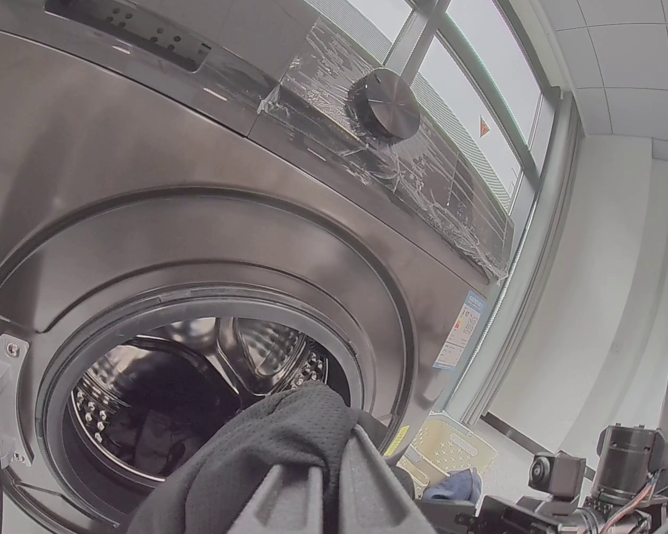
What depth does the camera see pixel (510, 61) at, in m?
Approximately 1.504 metres.
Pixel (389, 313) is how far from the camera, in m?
Pixel (389, 313) sits about 0.274 metres away.
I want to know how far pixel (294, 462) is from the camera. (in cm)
Roughly 6.6 centimetres from the viewpoint.
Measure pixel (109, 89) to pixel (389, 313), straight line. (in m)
Around 0.285 metres.
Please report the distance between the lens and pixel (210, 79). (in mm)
138 millimetres or so.
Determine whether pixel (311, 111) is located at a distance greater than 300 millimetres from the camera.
no
